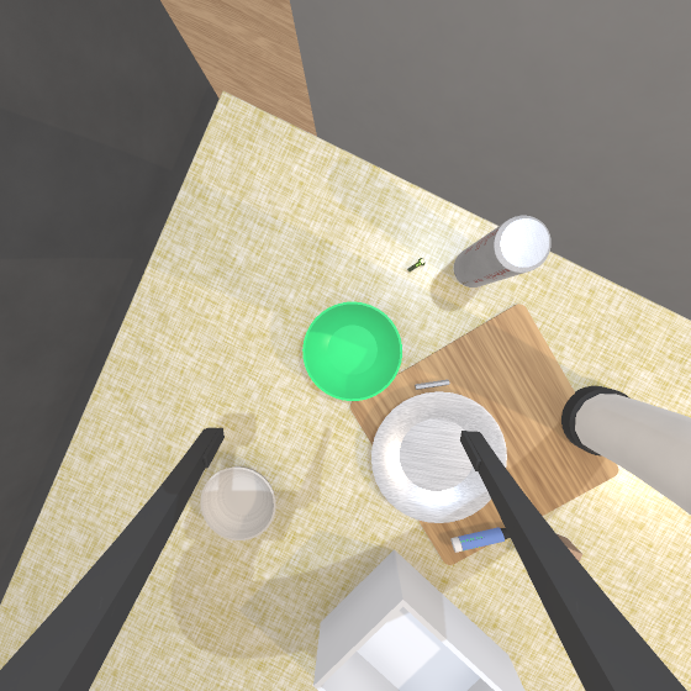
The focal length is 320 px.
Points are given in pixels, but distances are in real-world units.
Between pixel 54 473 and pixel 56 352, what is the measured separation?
0.801 feet

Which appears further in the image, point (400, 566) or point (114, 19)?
point (400, 566)

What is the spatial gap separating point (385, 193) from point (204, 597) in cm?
63.5

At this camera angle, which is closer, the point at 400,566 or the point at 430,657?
the point at 400,566

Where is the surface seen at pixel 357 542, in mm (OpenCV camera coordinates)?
(17, 283, 464)

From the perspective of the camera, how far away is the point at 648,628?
1.507ft

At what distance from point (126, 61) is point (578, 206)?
743 mm

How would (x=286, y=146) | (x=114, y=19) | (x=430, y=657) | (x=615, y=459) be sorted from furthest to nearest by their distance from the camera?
(x=430, y=657), (x=286, y=146), (x=615, y=459), (x=114, y=19)

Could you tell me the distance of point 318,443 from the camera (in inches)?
17.95

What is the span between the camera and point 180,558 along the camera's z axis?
0.473 metres

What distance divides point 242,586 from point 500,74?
0.816 m

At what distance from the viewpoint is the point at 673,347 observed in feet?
1.421

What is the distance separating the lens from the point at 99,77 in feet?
1.029

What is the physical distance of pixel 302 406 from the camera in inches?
17.84

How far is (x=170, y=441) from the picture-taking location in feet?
1.516

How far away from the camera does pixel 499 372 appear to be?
0.439 meters

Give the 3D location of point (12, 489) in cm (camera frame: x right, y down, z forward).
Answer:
(-46.7, 20.2, 45.2)
